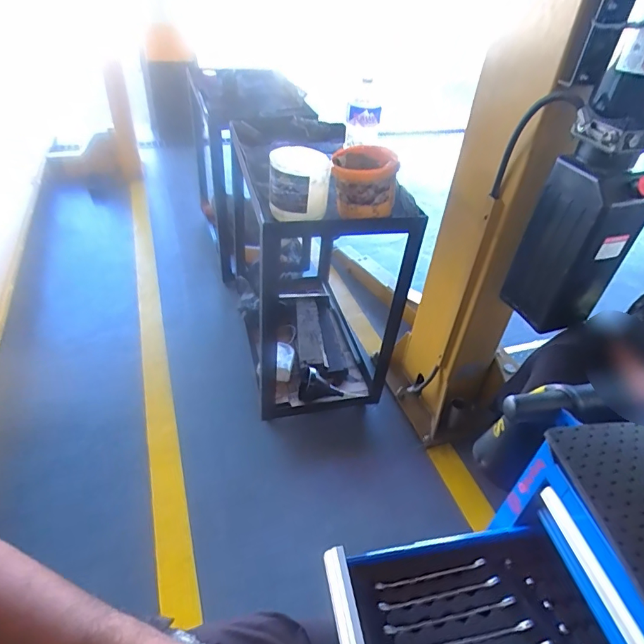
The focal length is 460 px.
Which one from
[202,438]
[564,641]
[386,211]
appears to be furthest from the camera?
[202,438]

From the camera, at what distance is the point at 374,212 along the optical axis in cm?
136.8

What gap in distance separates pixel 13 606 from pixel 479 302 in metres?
1.490

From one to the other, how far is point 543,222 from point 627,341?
383mm

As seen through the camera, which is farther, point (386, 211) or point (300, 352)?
point (300, 352)

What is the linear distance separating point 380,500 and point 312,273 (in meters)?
1.426

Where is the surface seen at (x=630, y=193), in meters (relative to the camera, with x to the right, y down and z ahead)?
(0.747, -0.310, 1.102)

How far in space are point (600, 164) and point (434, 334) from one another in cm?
97.1

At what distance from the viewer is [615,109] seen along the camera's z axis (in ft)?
3.582

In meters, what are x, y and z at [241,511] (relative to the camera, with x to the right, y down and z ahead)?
(-0.279, 0.654, 1.572)

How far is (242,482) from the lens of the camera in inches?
64.23

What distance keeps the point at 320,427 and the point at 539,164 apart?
1.141m

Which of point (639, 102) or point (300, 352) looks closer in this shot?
point (639, 102)

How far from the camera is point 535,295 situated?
1.277 m

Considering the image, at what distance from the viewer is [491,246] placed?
1.459m

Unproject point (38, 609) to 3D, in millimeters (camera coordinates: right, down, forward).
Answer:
(-195, 199, 314)

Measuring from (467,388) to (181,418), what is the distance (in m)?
1.158

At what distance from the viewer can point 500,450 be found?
33.02 inches

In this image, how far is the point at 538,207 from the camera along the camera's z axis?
1.241 meters

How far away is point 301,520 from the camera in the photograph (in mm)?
1556

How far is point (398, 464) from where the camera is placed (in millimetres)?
1753

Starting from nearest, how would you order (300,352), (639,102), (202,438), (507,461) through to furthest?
(507,461)
(639,102)
(202,438)
(300,352)
